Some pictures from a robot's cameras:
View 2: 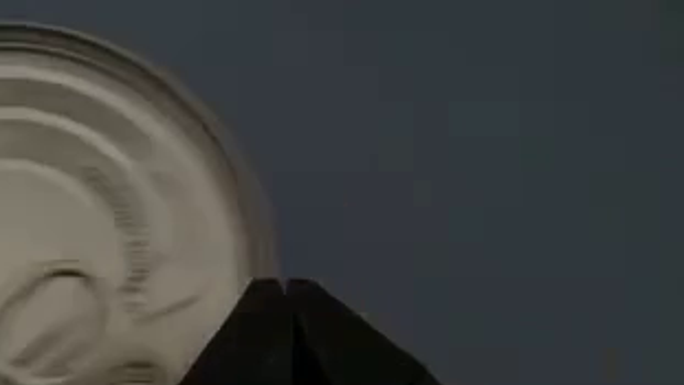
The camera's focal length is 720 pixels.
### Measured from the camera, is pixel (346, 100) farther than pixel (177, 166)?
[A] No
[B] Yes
B

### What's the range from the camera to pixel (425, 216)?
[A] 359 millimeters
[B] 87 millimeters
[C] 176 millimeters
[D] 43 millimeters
C

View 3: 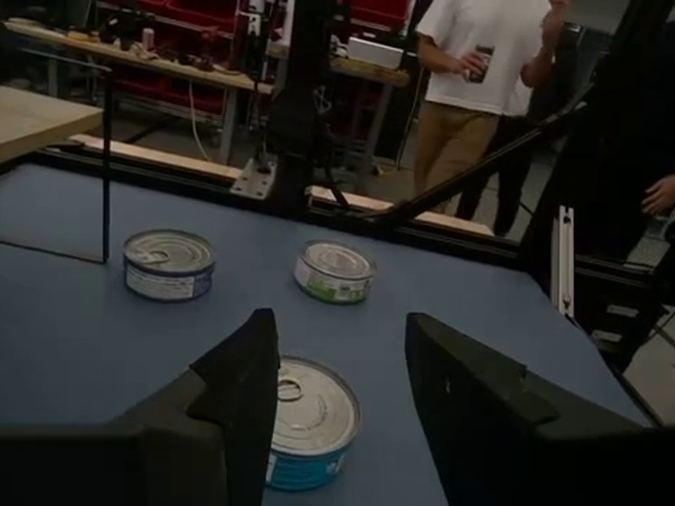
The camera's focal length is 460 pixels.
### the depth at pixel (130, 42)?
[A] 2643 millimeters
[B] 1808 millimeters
A

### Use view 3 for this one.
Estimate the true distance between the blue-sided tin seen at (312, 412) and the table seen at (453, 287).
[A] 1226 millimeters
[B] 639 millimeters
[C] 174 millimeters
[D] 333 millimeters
D

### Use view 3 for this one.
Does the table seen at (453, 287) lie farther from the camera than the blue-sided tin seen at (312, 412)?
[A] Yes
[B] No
A

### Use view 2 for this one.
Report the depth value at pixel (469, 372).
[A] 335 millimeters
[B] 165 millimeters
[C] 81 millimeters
B

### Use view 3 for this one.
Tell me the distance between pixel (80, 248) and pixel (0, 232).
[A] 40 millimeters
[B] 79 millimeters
B

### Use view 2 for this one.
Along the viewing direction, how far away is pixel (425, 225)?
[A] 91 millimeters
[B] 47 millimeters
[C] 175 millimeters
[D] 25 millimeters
C

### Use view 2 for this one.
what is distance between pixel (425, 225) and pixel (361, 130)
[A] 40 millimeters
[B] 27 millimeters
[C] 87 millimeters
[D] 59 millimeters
B

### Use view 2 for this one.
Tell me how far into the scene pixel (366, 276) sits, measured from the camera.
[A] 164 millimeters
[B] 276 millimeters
A

